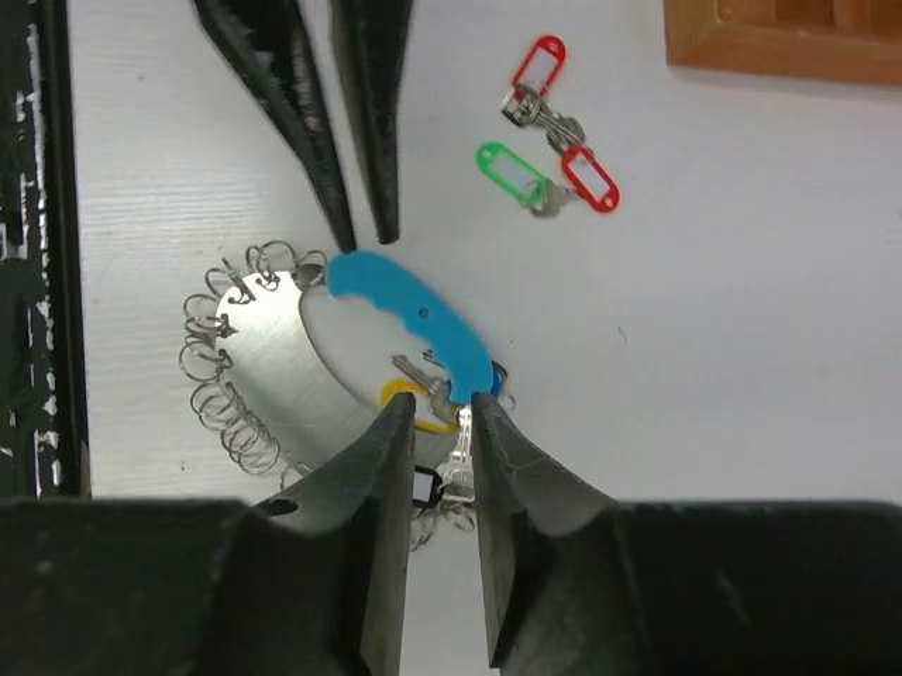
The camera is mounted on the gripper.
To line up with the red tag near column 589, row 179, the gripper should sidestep right.
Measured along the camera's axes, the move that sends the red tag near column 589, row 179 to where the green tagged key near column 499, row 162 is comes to 5.8 centimeters left, 0.7 centimeters up and 1.2 centimeters back.
